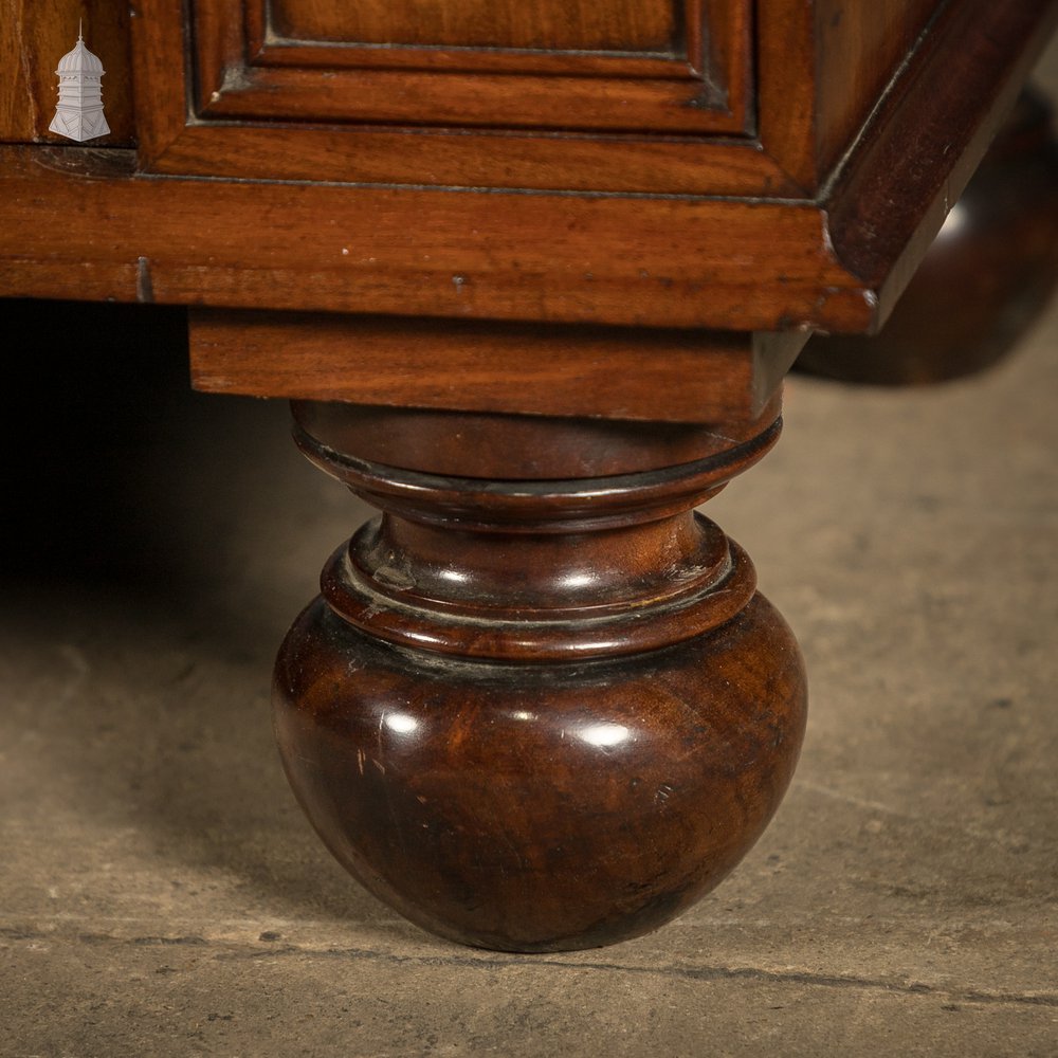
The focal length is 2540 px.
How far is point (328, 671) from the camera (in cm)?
63.0
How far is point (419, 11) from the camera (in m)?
0.542
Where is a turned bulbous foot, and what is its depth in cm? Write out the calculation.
Position in the image: (540, 681)
Opposite edges: (485, 419), (590, 944)
Span in the image = √((590 - 485)² + (944 - 419)²) = 535 px
Actual span ≈ 13.0 cm
Depth = focal length · actual span / span in the image = 2540 · 13.0 / 535 = 61.7 cm
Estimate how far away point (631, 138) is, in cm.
53.8
